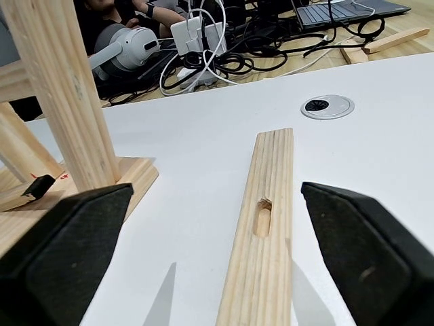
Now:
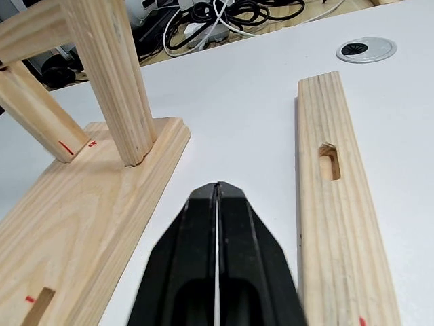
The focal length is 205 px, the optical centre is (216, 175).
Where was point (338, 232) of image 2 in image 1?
[251, 293]
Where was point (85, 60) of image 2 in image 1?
[46, 113]
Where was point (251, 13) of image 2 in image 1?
[237, 64]
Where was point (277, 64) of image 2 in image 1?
[249, 113]
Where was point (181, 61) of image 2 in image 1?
[168, 102]
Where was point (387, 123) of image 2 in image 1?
[330, 181]
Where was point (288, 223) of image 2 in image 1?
[221, 275]
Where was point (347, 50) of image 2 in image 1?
[310, 106]
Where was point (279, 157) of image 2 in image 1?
[229, 205]
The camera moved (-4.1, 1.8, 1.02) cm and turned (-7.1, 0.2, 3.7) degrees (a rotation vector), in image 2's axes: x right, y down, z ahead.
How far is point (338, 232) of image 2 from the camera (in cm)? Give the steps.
In image 1: (251, 293)
Lens distortion: small
Corrected for the turn = (251, 293) rotated by (7.1, -0.2, -3.7) degrees = (255, 259)
Shift in x = 255 - 338 = -83 px
Pixels from centre = 255 - 216 = 39 px
Depth = (focal length · move right - pixels from centre · move ahead) / shift = (205 · (-4.1) - 39 · 1.02) / (-83) = (-840.5 - 39.78) / (-83) = -880.28 / (-83) = 10.6 cm
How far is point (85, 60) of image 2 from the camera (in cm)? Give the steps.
In image 1: (46, 113)
Lens distortion: small
Corrected for the turn = (46, 113) rotated by (7.1, -0.2, -3.7) degrees = (33, 96)
Shift in x = 33 - 85 = -52 px
Pixels from centre = 33 - 216 = -183 px
Depth = (focal length · move right - pixels from centre · move ahead) / shift = (205 · (-4.1) - (-183) · 1.02) / (-52) = (-840.5 - (-186.66)) / (-52) = -653.84 / (-52) = 12.6 cm
